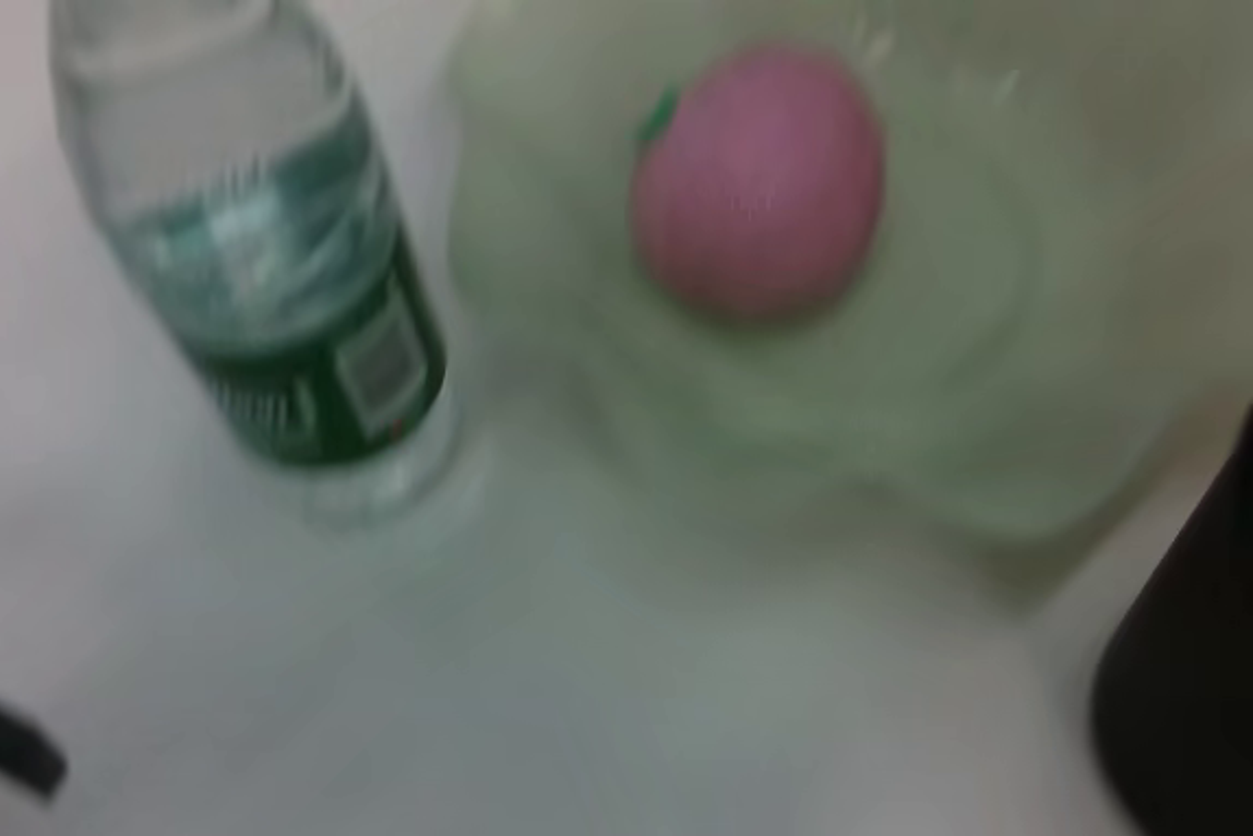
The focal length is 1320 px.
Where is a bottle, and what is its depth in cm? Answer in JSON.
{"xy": [217, 136], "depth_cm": 23.4}
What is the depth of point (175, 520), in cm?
35.6
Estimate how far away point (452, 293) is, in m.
0.379
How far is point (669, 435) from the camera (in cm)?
35.0
